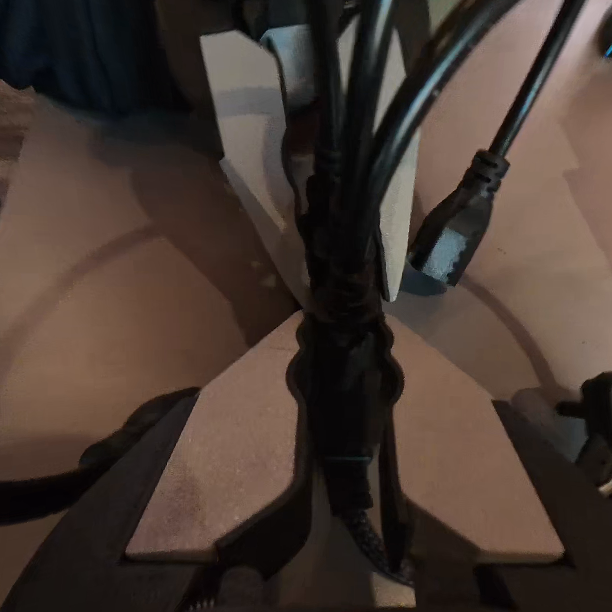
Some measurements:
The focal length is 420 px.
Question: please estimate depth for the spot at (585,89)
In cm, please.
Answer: 34.2 cm

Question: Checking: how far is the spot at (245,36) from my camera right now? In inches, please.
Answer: 6.3 in

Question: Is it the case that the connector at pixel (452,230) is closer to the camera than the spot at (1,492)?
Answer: no

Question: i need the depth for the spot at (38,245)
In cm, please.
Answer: 22.6 cm

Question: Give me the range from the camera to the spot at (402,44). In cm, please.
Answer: 16.0 cm

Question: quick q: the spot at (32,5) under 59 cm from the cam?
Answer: yes

